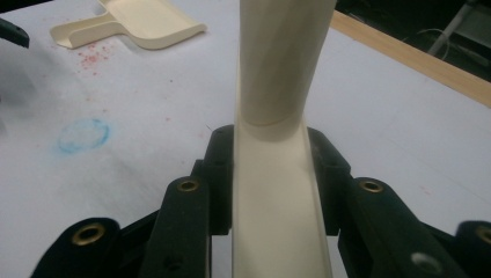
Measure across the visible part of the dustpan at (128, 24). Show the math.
True size ≈ 18.8 cm
Endpoints: (61, 24), (204, 24)
Apparent size = 204 − 61 = 143 px
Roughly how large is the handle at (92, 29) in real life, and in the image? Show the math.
True size ≈ 8.6 cm
Endpoints: (55, 40), (118, 22)
Apparent size = √((118 − 55)² + (40 − 22)²) = 66 px
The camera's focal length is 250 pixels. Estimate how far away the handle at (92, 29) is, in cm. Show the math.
Distance from the camera = focal length × true size / apparent size = 250 × 8.6 / 66 = 32.6 cm
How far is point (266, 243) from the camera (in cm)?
7.1
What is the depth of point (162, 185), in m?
0.231
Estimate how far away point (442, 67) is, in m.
0.399
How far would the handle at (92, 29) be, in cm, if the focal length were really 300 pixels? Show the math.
Distance from the camera = focal length × true size / apparent size = 300 × 8.6 / 66 = 39.1 cm
